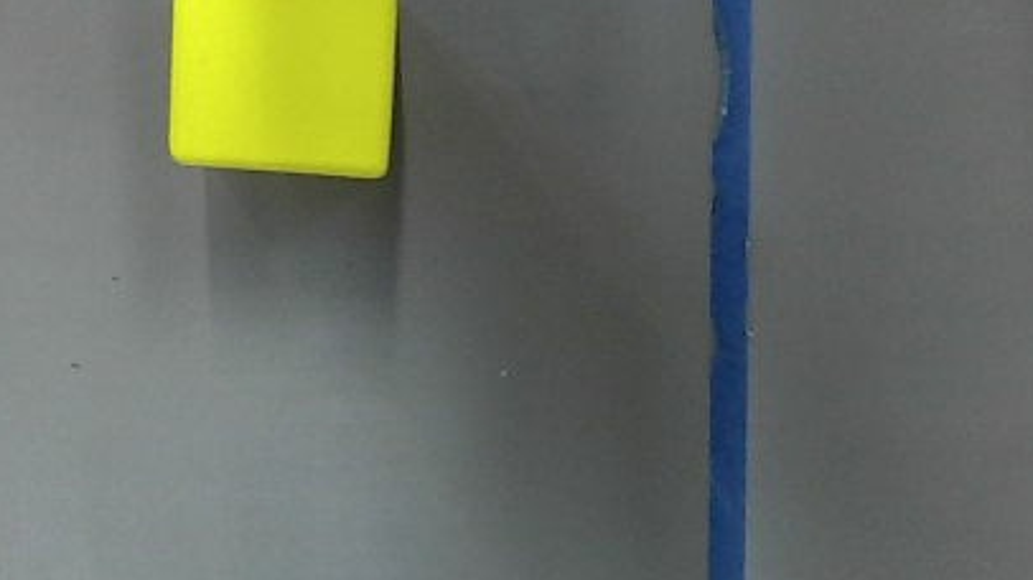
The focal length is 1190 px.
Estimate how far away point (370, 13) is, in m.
0.26
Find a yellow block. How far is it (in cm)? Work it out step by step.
Pixel: (283, 29)
Edge pixels: (173, 53), (394, 66)
Size in pixels = sqrt((394 - 173)^2 + (66 - 53)^2) = 221 px
True size ≈ 4.9 cm
Depth = focal length * true size / size in pixels = 1190 * 4.9 / 221 = 26.4 cm
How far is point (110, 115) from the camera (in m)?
0.32
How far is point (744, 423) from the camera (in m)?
0.32
